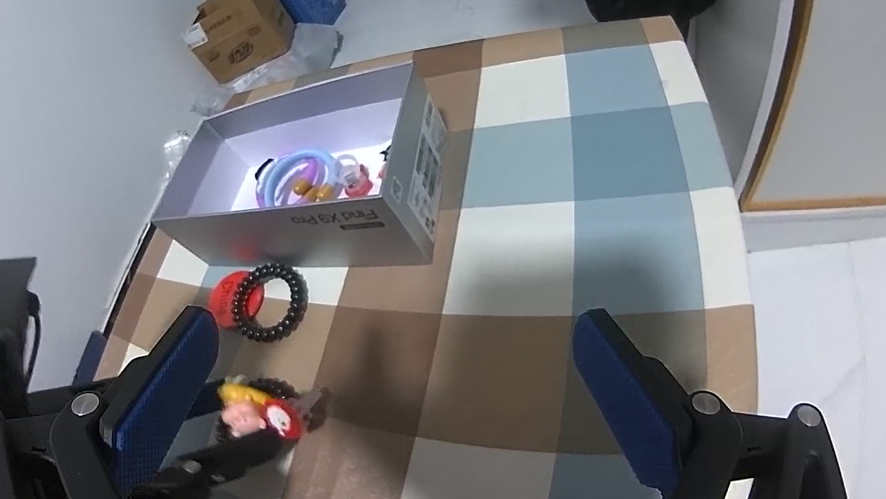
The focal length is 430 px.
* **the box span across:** 11.8 cm.
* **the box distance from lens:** 21.2 cm.
